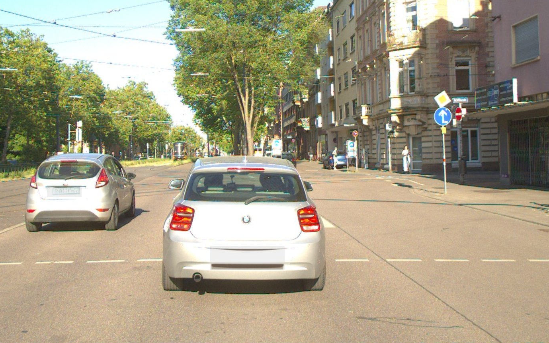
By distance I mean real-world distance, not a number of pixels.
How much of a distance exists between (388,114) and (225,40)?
1581 cm

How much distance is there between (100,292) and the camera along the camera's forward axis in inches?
272

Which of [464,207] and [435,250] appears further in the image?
[464,207]

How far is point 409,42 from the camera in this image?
41233mm

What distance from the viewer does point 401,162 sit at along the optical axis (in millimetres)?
43192

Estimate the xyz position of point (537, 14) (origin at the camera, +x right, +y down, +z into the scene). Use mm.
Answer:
(9672, -5500, 23692)

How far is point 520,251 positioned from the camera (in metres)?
9.94

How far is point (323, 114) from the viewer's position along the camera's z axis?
76.0 metres

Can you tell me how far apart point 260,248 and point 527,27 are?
21643mm

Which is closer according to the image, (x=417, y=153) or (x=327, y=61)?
(x=417, y=153)

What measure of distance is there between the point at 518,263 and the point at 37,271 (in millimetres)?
6362

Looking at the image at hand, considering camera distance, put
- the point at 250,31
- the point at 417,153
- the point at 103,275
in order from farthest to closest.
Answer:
the point at 250,31, the point at 417,153, the point at 103,275

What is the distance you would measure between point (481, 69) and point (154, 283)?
37.8m

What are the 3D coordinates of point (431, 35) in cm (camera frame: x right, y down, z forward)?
(1011, -834, 4140)

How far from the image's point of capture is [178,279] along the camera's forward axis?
6184mm

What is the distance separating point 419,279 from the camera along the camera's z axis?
774 centimetres

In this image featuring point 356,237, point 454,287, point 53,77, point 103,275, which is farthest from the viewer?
point 53,77

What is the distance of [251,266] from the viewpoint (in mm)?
6396

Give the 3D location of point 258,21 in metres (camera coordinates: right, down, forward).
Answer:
(-1.46, -12.84, 57.21)

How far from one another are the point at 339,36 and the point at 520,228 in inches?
2094

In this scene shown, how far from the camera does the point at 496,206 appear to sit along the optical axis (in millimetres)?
17368

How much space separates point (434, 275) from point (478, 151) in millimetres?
35890
